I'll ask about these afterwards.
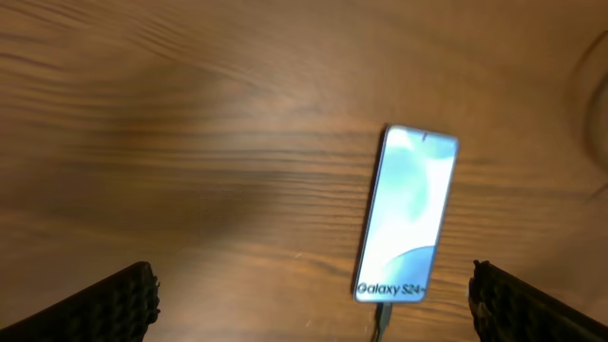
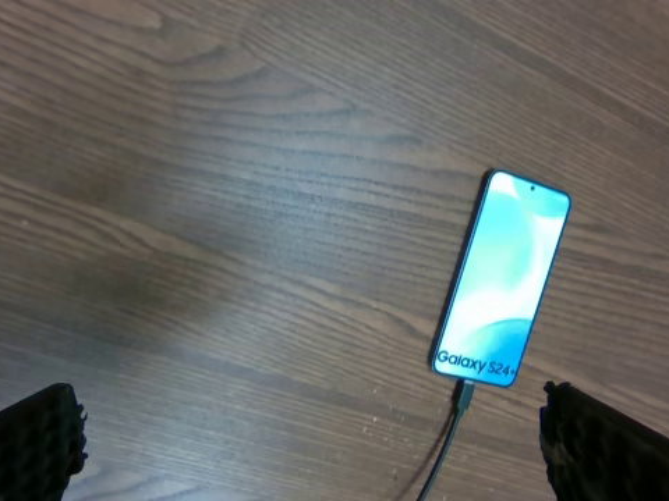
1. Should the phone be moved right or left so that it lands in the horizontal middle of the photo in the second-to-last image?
Left.
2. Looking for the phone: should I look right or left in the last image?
Right.
